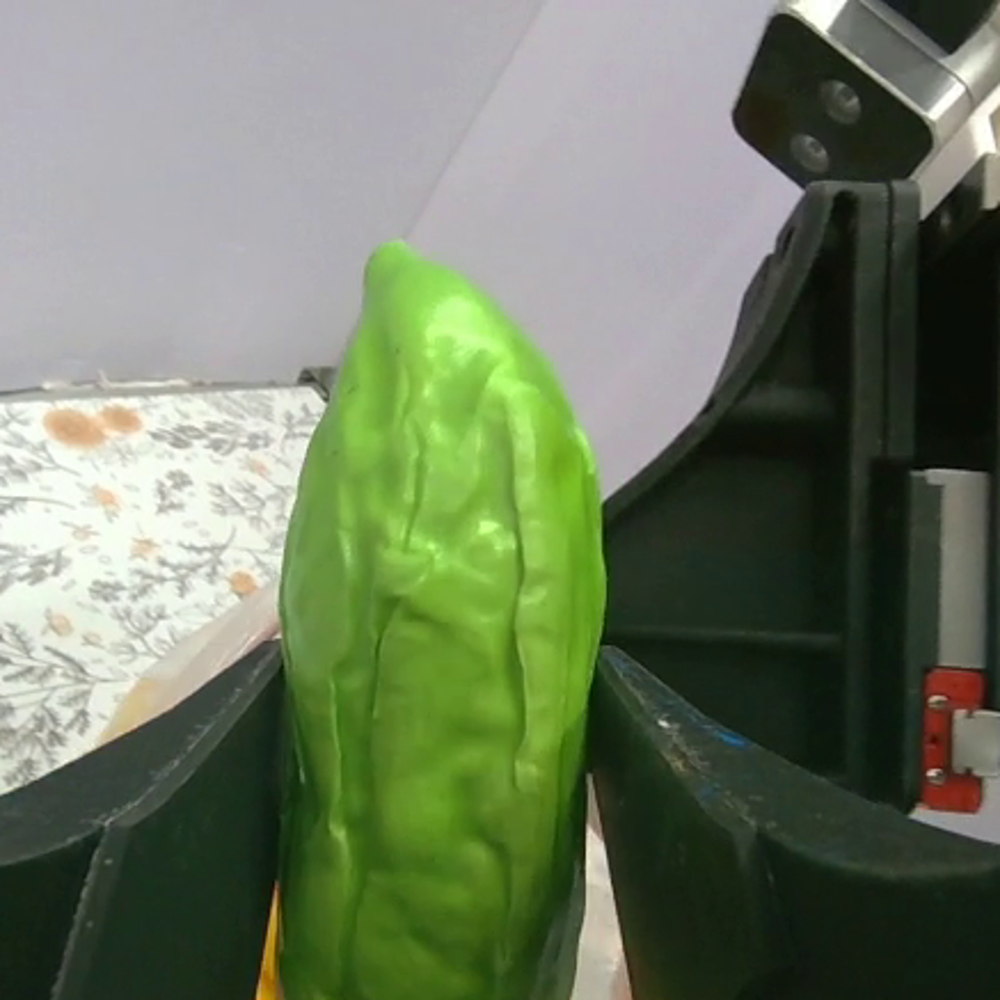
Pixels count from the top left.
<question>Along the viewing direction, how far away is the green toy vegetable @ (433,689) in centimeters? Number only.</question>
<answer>10.9</answer>
